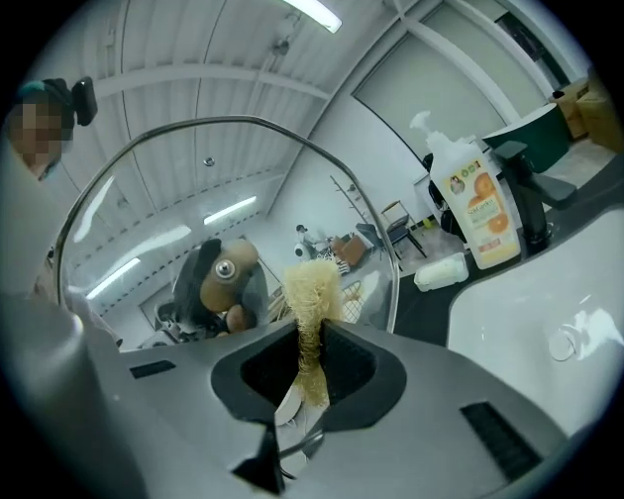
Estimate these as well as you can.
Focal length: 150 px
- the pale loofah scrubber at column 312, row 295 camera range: 0.098m.
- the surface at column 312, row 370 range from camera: 0.096m.
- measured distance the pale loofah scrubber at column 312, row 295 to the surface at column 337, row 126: 3.241m.
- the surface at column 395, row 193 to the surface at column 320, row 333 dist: 2.884m.
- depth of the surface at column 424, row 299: 0.284m.
